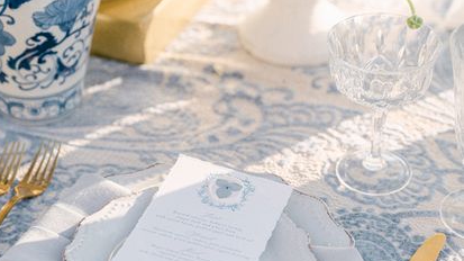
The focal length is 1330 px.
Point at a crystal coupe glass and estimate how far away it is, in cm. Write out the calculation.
Pixel: (382, 88)
Edges: (373, 194), (384, 14)
Size in the image = √((384 − 373)² + (194 − 14)²) = 180 px
True size ≈ 17.0 cm
Distance from the camera = focal length × true size ÷ size in the image = 1330 × 17.0 ÷ 180 = 125.6 cm
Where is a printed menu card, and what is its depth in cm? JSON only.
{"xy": [185, 258], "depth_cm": 108.5}
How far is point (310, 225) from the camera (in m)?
1.126
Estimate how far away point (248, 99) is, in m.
1.378
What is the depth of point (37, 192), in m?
1.215
